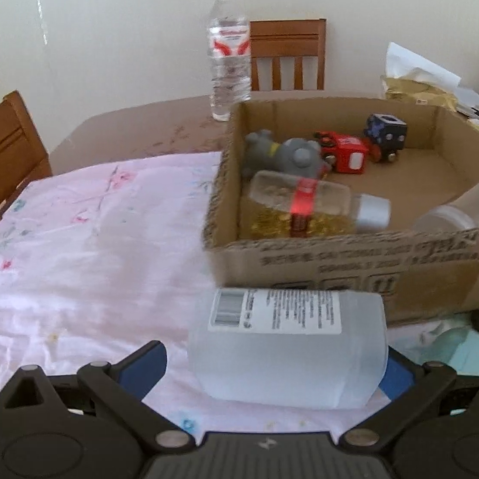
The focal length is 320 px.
Input: How far back from the lens is the frosted white plastic bottle at column 310, row 349? Reply in plain English.
Output: Close to 11.7 centimetres.
Input: how big is the frosted white plastic bottle at column 310, row 349 lengthwise
Reply in plain English.
Output: 7.7 centimetres or so.
Input: Estimate the distance between the camera and the box at column 424, row 275. Reply in plain English.
Output: The box at column 424, row 275 sits about 15.8 centimetres away.
